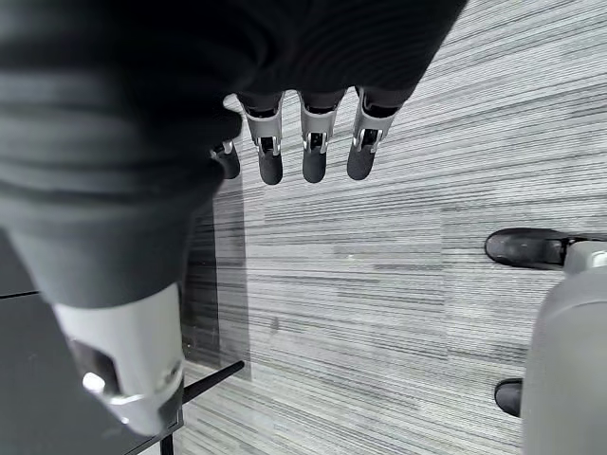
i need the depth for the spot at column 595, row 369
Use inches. Approximately 7.5 inches.
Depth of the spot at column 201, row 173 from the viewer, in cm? Close to 6.8 centimetres.
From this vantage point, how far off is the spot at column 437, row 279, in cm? Approximately 59.7 centimetres.
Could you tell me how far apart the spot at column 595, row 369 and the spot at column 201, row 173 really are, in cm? I'd say 27.0 centimetres.
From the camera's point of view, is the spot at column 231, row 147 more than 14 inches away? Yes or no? no
